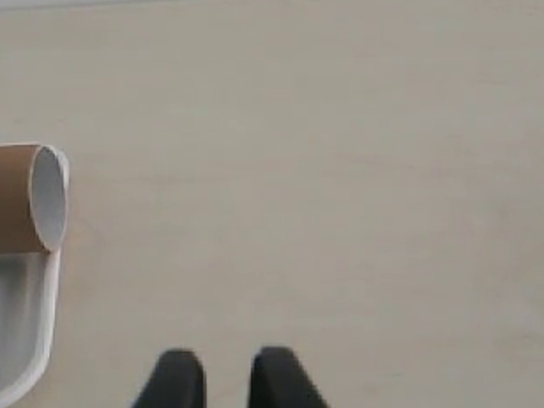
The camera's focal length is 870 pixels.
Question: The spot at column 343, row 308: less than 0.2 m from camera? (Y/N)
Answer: N.

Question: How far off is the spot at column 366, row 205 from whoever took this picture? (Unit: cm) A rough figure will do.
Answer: 42 cm.

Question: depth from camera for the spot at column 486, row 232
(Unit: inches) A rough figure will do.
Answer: 16 in.

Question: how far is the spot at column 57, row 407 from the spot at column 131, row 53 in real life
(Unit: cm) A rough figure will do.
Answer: 30 cm.

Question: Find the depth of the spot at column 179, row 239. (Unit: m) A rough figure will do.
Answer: 0.41 m.

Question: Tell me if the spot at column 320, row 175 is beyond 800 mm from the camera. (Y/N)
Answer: N.

